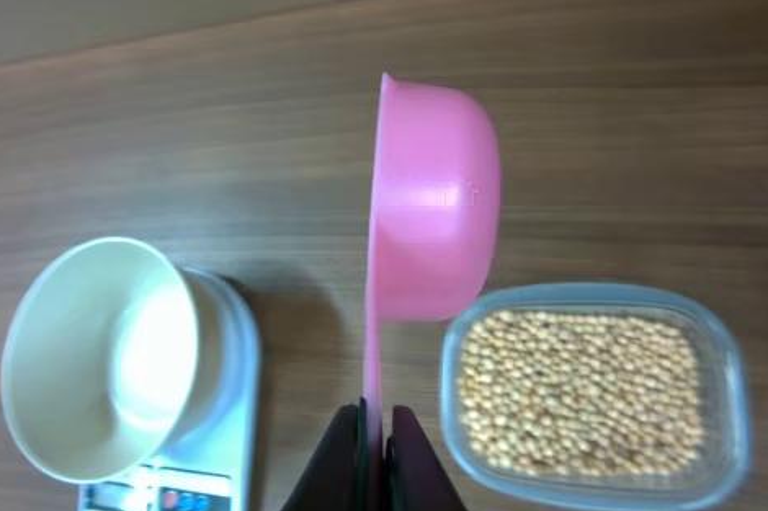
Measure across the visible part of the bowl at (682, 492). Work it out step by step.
True span ≈ 16.0 cm
Edge pixels: (440, 398), (745, 398)
Span in the image = 745 − 440 = 305 px
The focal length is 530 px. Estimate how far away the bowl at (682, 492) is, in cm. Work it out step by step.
Distance = focal length × true span ÷ span in the image = 530 × 16.0 ÷ 305 = 27.8 cm
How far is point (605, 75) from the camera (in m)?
0.411
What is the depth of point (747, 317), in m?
0.342
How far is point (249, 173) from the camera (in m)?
0.489
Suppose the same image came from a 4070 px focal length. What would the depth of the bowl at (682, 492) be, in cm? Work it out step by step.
Distance = focal length × true span ÷ span in the image = 4070 × 16.0 ÷ 305 = 213.5 cm
